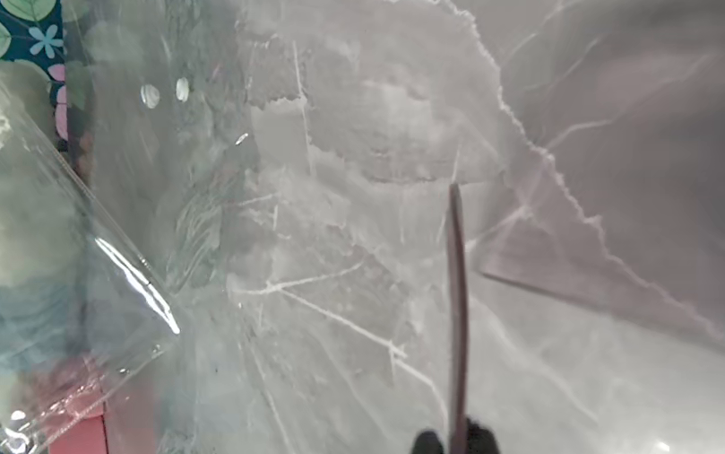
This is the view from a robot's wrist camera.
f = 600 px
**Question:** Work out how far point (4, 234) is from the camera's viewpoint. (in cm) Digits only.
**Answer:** 52.1

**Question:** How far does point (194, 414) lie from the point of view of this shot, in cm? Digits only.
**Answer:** 38.2

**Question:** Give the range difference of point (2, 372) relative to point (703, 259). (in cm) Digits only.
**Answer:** 46.3

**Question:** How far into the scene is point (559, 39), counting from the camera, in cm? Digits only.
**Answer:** 13.4

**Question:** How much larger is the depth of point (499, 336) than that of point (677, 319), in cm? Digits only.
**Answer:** 4.4

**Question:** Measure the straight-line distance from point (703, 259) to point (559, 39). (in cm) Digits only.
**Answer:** 5.5

